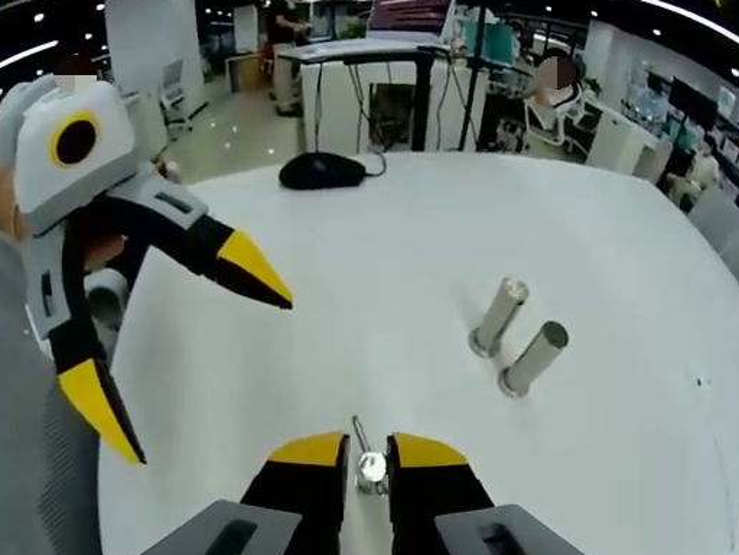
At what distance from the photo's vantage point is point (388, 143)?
2292 millimetres

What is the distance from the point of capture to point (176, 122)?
2.945m

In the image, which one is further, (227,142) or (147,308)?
(227,142)

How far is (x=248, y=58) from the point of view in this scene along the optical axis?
11.448 feet

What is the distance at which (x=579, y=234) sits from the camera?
1.115 feet

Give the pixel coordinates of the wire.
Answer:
[358, 432]

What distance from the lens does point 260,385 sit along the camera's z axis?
0.629ft

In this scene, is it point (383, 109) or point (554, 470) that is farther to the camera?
point (383, 109)

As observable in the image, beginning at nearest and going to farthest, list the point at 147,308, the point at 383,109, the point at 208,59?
the point at 147,308 < the point at 383,109 < the point at 208,59

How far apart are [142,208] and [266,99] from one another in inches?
179.79

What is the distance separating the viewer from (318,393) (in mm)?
190

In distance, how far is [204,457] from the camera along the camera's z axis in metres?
0.151

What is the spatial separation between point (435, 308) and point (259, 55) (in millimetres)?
4904

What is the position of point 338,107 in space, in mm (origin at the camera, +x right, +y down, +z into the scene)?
(-184, -1072, 1714)

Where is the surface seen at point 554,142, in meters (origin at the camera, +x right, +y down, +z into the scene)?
(1.338, -1.000, 1.769)

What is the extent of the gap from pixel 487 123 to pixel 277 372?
226.4 centimetres

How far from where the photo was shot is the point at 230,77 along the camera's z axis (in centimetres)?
374.4

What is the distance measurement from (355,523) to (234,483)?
3.05 inches
